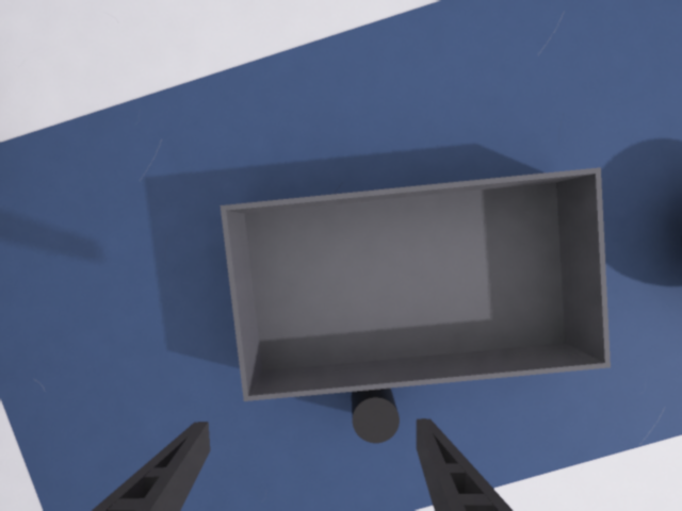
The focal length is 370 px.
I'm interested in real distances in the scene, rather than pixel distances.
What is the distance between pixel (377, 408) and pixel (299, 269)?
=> 8.9 centimeters.
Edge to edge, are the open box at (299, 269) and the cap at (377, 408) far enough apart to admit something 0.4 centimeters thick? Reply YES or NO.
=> YES.
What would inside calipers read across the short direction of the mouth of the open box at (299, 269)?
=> 9.6 centimeters.
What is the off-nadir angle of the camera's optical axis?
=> 4°.
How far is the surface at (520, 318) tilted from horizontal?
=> 0°.
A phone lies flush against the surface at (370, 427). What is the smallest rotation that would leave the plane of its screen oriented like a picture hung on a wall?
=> 90°.
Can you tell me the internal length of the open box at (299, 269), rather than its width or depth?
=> 18.3 centimeters.
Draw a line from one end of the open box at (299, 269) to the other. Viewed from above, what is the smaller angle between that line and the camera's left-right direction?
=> 6°.
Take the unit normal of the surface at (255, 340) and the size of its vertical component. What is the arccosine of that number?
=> 88°.
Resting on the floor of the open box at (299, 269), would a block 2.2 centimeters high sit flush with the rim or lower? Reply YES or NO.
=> YES.
